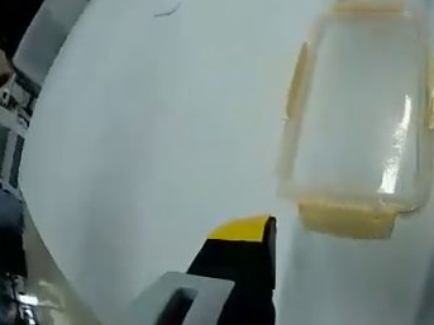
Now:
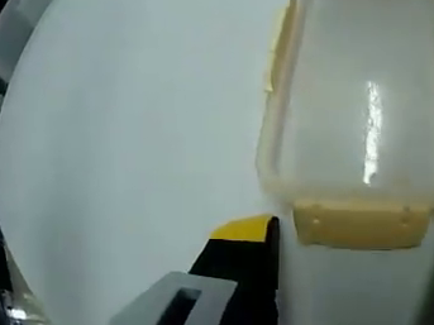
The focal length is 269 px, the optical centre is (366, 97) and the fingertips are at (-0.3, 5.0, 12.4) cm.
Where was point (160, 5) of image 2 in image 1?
[193, 31]
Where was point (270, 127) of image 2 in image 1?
[286, 145]
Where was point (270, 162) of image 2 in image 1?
[285, 171]
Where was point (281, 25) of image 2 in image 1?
[295, 70]
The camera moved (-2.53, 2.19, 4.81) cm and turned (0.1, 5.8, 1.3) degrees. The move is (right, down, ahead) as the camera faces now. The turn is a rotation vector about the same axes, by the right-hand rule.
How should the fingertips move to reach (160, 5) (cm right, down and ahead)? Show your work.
In image 1: (193, 31)
Lens distortion: too large to triangulate
Depth by eye ≈ 20.2 cm
Right of the camera ≈ -21.1 cm
Down from the camera ≈ -9.4 cm
Offset = (right, down, depth) − fingertips = (-21.1, -9.4, 20.2) − (-0.3, 5.0, 12.4) = (-20.8, -14.4, 7.8) cm
Between the fingers? no
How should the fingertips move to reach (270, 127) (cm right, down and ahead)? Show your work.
In image 1: (286, 145)
Lens distortion: too large to triangulate
Depth by eye ≈ 14.6 cm
Right of the camera ≈ -5.5 cm
Down from the camera ≈ 1.7 cm
Offset = (right, down, depth) − fingertips = (-5.5, 1.7, 14.6) − (-0.3, 5.0, 12.4) = (-5.2, -3.3, 2.2) cm
Between the fingers? no
